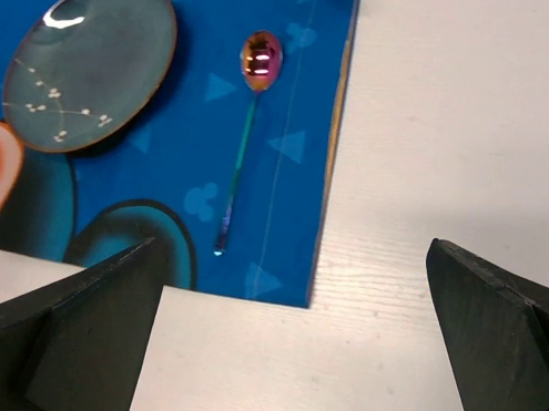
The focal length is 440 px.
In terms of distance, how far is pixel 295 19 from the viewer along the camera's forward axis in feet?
1.355

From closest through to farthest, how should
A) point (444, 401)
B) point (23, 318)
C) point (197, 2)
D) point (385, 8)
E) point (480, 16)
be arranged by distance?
point (23, 318), point (444, 401), point (480, 16), point (385, 8), point (197, 2)

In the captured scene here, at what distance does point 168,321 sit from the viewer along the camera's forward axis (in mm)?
367

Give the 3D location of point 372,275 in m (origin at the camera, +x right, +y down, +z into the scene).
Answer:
(0.073, 0.052, 0.323)

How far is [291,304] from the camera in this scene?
0.335m

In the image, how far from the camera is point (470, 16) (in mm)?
357

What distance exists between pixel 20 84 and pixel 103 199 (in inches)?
7.39

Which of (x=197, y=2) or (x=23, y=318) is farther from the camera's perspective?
(x=197, y=2)

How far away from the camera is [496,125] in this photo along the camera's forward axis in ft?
1.063

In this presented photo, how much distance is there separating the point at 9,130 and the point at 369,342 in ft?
1.475

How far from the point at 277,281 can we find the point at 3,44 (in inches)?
18.85

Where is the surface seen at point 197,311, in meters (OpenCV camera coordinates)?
(-0.062, 0.086, 0.361)

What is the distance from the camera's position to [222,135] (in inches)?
15.74

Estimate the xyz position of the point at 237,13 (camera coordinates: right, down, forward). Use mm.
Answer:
(-37, -195, 437)

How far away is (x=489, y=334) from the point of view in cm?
9.9

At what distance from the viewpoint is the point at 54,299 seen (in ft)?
0.306

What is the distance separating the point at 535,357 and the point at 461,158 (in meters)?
0.271

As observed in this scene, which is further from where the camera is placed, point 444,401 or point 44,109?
point 44,109

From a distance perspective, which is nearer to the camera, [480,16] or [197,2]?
[480,16]

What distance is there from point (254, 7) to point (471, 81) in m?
0.226

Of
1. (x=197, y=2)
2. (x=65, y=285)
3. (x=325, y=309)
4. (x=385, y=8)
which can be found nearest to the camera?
(x=65, y=285)

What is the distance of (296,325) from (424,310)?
0.307 ft

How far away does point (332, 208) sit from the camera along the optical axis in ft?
1.144
